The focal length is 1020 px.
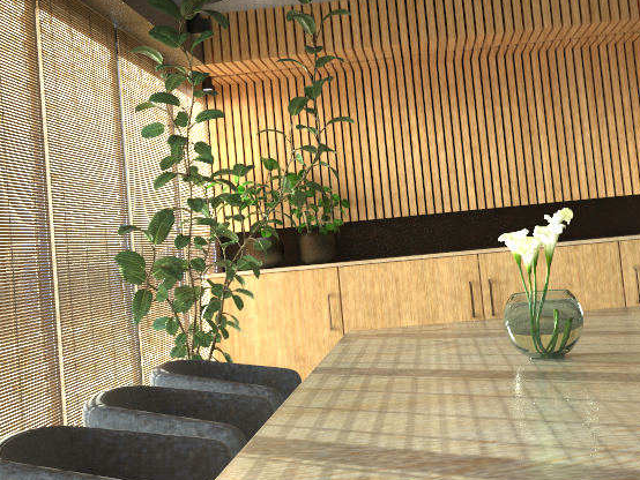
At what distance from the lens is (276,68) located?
30.1ft

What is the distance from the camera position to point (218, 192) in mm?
9833

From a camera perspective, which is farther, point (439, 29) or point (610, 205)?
point (610, 205)

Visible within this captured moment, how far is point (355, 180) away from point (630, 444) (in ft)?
25.5

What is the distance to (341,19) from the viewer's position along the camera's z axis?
882 cm

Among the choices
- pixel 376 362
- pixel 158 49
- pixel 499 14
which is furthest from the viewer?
pixel 499 14

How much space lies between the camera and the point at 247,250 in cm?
937

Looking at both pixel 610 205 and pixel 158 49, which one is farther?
pixel 610 205

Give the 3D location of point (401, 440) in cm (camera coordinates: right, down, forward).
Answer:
(20, 48, 251)

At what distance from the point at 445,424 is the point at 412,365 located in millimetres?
1311

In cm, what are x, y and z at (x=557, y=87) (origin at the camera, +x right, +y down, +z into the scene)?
(223, -144, 949)

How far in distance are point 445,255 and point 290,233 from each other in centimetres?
170

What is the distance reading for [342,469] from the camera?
2.25 metres

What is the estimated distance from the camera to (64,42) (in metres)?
5.98

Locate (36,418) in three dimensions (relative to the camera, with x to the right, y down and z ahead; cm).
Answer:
(-140, 87, 517)

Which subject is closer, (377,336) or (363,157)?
(377,336)

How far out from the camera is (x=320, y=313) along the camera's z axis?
9125 mm

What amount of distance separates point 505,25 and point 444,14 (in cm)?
85

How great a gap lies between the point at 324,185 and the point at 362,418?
693 centimetres

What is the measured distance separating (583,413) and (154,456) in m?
1.41

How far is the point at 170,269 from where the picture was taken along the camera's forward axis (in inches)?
254

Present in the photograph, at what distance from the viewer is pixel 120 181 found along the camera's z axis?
6.88 metres

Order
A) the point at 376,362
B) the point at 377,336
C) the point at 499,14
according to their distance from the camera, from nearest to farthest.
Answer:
the point at 376,362 → the point at 377,336 → the point at 499,14
